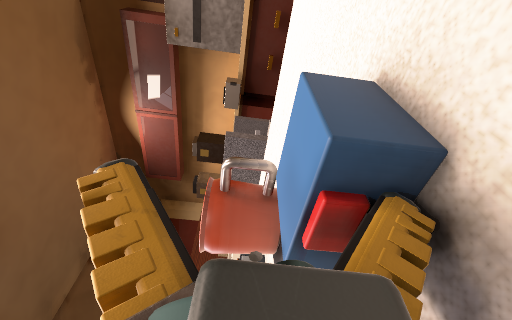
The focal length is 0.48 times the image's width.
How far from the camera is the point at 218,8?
121.45 inches

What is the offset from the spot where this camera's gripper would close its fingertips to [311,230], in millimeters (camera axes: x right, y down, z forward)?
(28, 18, 4)

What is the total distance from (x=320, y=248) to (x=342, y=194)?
3.7 centimetres

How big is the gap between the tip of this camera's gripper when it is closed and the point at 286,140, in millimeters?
84

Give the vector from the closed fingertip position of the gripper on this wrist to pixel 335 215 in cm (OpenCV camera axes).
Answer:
(3.8, 0.8, -0.5)

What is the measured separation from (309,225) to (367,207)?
0.102 feet

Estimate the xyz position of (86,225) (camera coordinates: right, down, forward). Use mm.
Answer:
(-56, 21, 83)

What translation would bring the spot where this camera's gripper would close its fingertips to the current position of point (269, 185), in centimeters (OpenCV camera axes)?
(1.8, 1.7, 23.2)

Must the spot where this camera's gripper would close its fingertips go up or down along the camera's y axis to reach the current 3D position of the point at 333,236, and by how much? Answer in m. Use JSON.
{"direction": "down", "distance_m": 0.022}

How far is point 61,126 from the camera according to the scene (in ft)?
10.797

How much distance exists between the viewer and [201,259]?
13.653 ft

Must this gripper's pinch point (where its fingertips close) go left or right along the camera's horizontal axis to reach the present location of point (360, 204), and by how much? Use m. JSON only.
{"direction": "right", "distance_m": 0.048}

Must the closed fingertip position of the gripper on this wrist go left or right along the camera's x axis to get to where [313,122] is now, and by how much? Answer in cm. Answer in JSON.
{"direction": "right", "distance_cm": 2.9}

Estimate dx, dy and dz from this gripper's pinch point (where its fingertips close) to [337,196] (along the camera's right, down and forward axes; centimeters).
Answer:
(3.8, -0.1, -0.7)

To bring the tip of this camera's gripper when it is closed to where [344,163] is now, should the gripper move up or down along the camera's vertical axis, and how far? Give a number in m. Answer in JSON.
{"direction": "up", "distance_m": 0.017}

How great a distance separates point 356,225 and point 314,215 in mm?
22

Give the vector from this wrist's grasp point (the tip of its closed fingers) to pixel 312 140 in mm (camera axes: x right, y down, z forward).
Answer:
(28, -29, 1)

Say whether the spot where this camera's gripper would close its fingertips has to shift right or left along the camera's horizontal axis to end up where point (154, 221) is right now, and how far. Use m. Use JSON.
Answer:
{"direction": "left", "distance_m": 0.037}

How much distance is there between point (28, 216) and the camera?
9.577 ft

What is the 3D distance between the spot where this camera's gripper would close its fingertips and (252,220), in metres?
0.239
